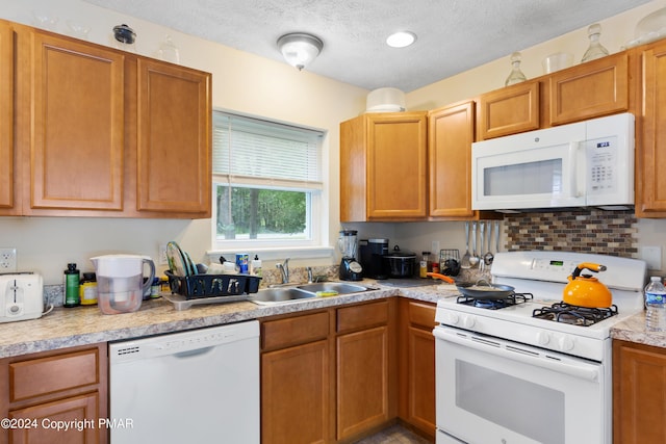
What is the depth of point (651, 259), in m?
1.920
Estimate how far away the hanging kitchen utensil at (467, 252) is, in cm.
277.0
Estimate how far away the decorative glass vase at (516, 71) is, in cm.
227.5
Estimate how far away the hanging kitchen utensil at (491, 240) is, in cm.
262.7
